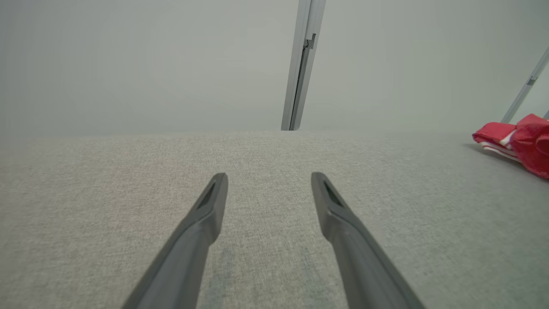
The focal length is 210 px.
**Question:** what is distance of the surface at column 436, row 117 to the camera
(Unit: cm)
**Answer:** about 73.9 centimetres

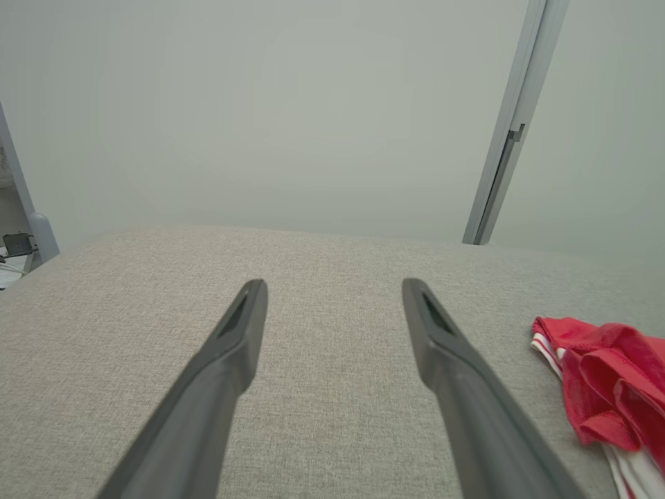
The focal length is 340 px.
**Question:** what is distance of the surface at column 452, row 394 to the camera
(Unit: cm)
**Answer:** about 7.1 centimetres

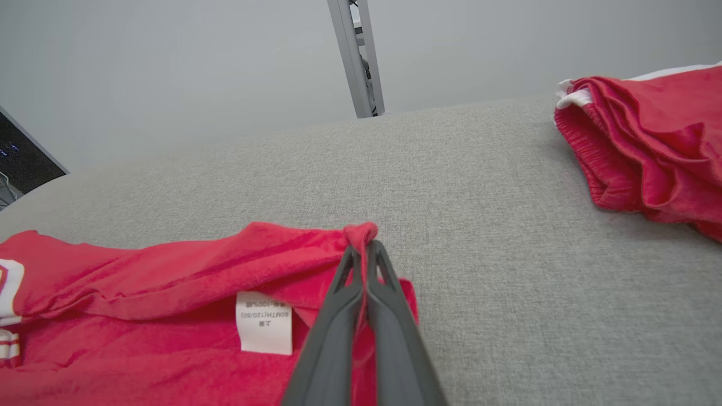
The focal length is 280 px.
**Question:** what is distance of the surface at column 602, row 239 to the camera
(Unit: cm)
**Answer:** about 14.7 centimetres

